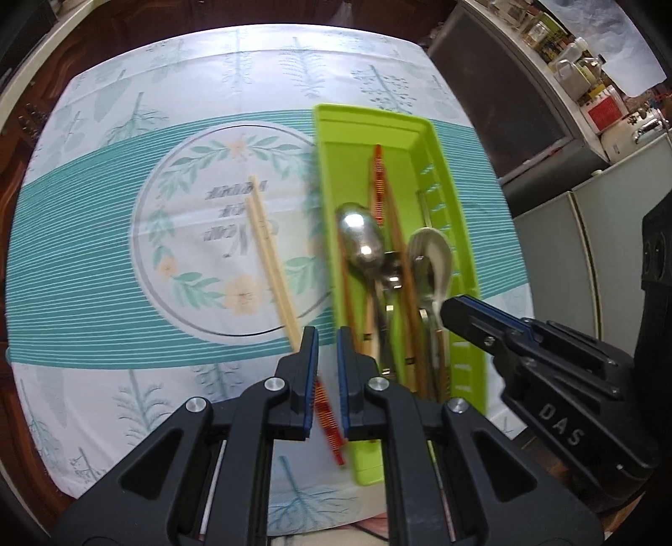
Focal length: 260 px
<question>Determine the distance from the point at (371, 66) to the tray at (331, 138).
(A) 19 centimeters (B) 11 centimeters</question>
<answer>A</answer>
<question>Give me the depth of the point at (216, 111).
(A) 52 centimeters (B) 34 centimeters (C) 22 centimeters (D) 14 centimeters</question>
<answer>C</answer>
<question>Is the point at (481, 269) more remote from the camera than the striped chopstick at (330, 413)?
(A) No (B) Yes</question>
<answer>B</answer>
